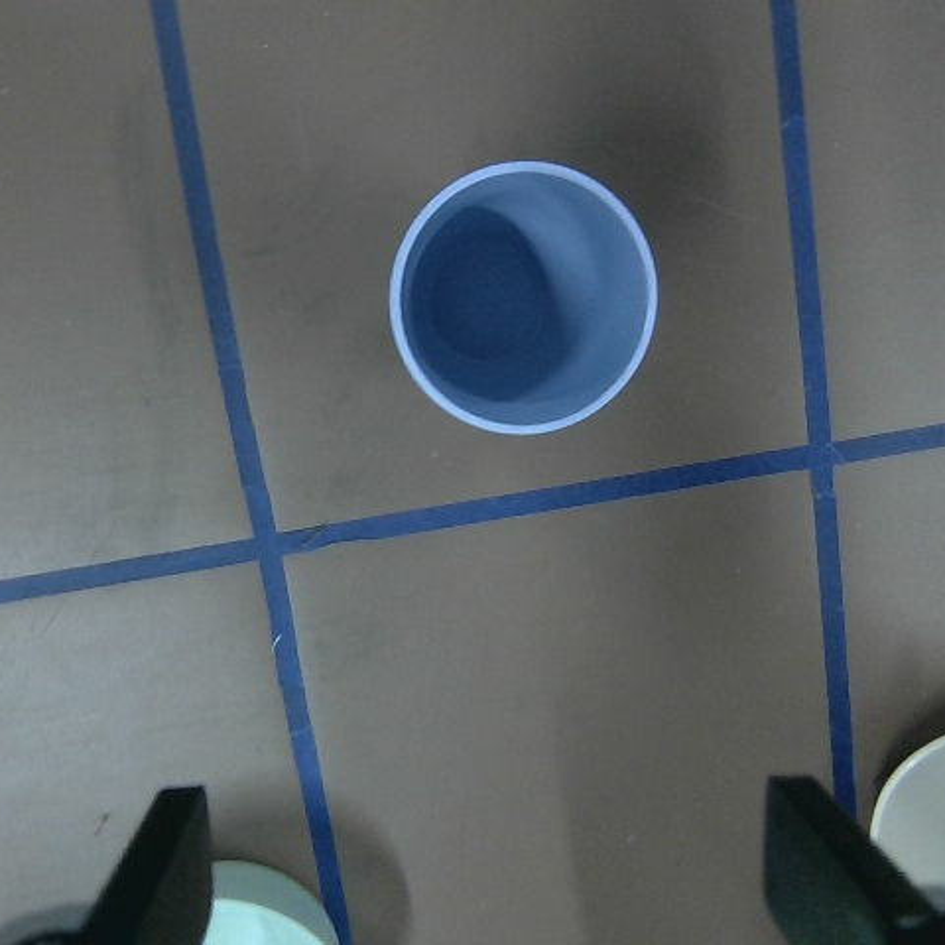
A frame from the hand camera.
What distance lies between the cup near x=524, y=298 and the tips of the gripper?
9.6 inches.
